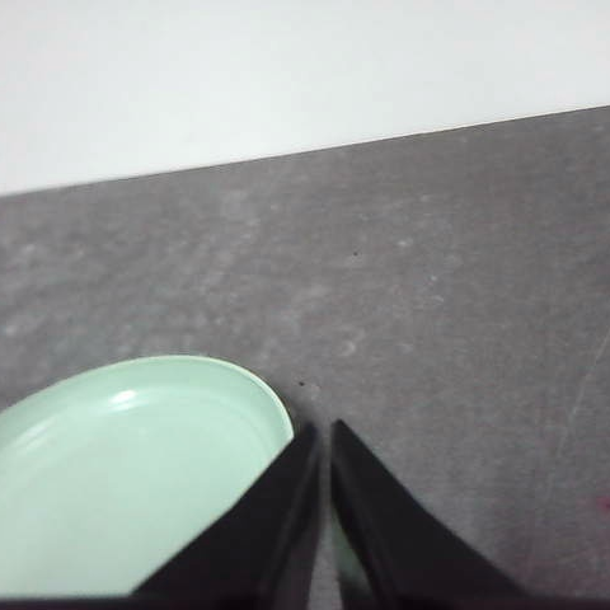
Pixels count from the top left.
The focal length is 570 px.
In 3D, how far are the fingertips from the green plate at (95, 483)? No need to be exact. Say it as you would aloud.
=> Two hundred twenty-one millimetres
